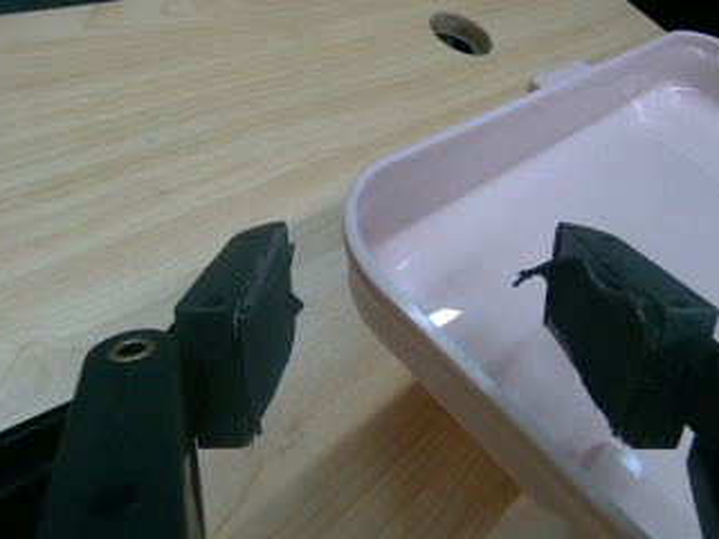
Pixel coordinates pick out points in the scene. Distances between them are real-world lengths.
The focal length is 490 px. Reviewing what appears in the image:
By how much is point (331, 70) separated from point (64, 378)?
211mm

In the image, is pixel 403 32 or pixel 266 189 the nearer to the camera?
pixel 266 189

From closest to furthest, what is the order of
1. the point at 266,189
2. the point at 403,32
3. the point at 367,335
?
the point at 367,335
the point at 266,189
the point at 403,32

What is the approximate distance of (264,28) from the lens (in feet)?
0.950

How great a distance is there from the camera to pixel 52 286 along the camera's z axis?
0.178 meters

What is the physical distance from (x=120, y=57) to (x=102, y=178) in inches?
3.12

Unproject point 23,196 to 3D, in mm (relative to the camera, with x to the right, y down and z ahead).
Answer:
(-130, -28, 194)

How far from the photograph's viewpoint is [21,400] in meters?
0.157

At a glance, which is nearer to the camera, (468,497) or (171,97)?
(468,497)

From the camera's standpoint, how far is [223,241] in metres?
0.207

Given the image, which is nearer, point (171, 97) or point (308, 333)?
point (308, 333)

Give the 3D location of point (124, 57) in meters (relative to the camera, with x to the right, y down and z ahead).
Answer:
(-0.117, -0.106, 0.247)

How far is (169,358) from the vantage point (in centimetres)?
7.0

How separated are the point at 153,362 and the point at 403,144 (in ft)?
0.731

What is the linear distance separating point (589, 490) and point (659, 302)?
0.114ft

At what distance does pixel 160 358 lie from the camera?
0.230 feet

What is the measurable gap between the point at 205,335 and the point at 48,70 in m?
0.220

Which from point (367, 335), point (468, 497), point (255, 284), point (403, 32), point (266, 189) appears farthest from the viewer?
point (403, 32)

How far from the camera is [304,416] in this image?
0.178m

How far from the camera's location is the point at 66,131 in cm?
21.4

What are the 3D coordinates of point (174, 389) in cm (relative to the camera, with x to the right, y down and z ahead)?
(-2.4, 1.6, 6.4)

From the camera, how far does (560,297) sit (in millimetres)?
100

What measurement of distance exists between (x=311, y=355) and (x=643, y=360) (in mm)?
134
